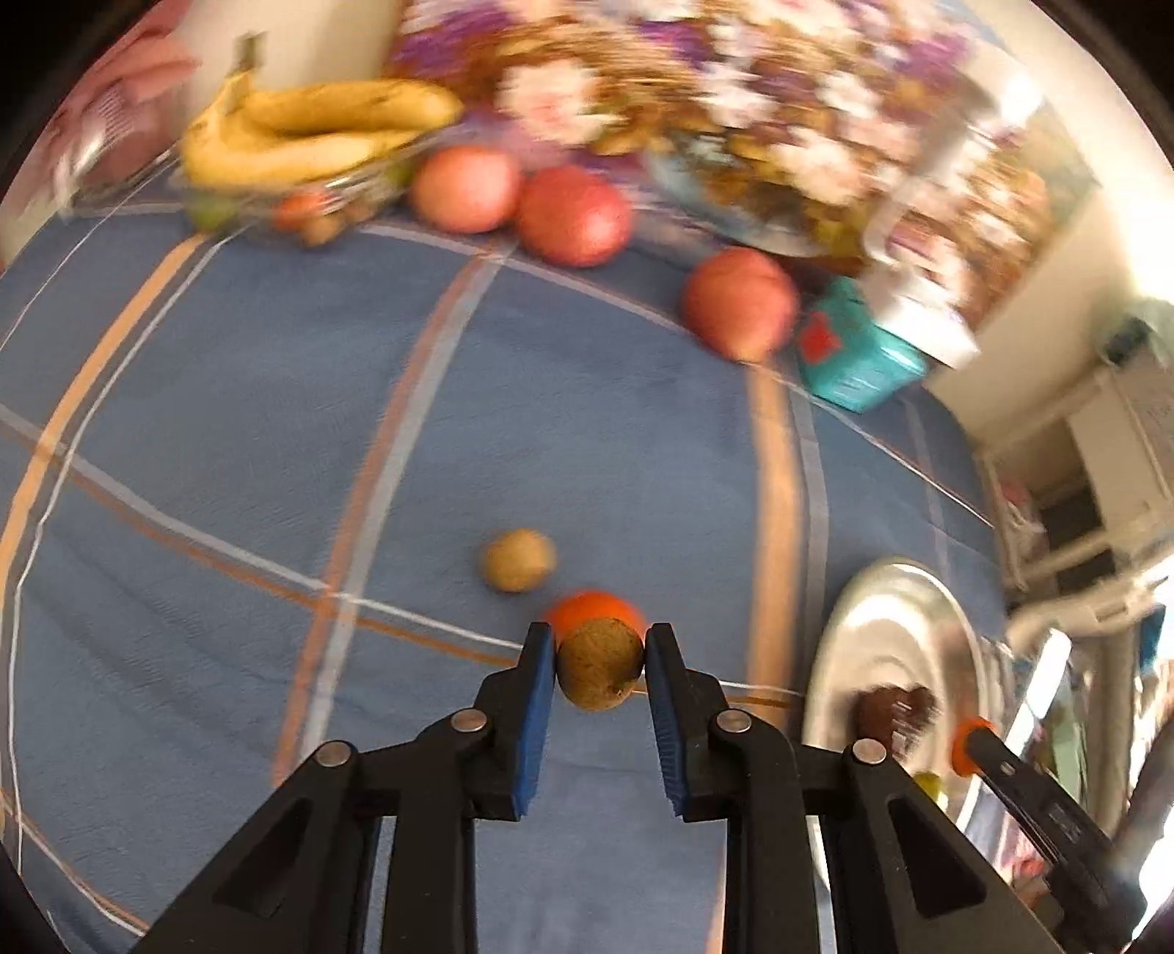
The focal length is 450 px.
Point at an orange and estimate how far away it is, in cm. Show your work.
Pixel: (585, 601)
Edges: (545, 619), (642, 614)
Apparent span = √((642 − 545)² + (619 − 614)²) = 97 px
Physical span ≈ 3.6 cm
Depth = focal length × physical span / apparent span = 450 × 3.6 / 97 = 16.7 cm
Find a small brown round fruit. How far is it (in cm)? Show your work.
Pixel: (515, 564)
Edges: (513, 530), (525, 592)
Apparent span = √((525 − 513)² + (592 − 530)²) = 63 px
Physical span ≈ 2.4 cm
Depth = focal length × physical span / apparent span = 450 × 2.4 / 63 = 17.1 cm
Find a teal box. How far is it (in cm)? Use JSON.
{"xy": [853, 365], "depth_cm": 28.3}
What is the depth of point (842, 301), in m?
0.27
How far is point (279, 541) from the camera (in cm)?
15.1
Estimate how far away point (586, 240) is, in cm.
24.5
